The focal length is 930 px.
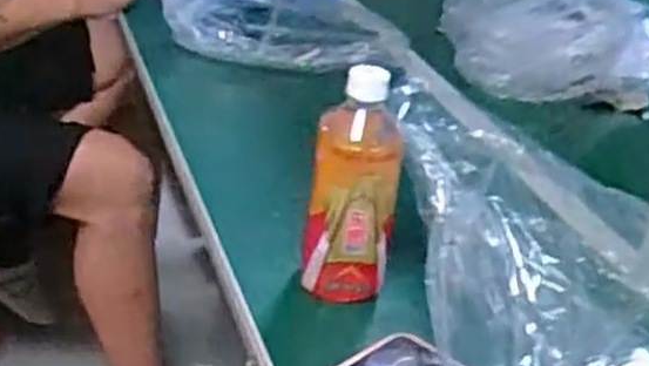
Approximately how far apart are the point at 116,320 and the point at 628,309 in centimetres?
91.5

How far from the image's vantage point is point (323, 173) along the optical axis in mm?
685

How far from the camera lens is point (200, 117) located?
4.124ft

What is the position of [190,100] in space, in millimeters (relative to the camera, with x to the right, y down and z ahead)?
(-178, -109, 1232)

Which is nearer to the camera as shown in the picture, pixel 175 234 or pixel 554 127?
pixel 554 127

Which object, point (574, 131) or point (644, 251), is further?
point (574, 131)

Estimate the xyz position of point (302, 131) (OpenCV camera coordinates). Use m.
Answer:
(-0.030, -0.066, 1.218)

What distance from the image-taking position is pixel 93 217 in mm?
1252

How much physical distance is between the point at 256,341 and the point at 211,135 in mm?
618

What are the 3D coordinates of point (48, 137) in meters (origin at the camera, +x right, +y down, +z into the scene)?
(-0.397, -0.065, 1.326)

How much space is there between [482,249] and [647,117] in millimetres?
610

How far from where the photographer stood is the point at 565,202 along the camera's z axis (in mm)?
767

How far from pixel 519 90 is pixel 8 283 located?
3.062 feet

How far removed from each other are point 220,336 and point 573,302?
3.605ft

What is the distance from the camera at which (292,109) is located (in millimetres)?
1182

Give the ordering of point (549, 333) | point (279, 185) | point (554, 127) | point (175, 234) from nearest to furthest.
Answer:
1. point (549, 333)
2. point (554, 127)
3. point (279, 185)
4. point (175, 234)

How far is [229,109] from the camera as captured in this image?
1.21 meters

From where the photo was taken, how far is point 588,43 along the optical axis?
1.20m

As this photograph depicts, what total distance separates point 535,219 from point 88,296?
0.85 metres

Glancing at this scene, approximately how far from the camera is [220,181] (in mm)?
1374

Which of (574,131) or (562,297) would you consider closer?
(562,297)

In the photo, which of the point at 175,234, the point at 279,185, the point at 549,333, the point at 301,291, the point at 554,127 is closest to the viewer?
the point at 549,333

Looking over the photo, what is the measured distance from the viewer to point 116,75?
1602 mm
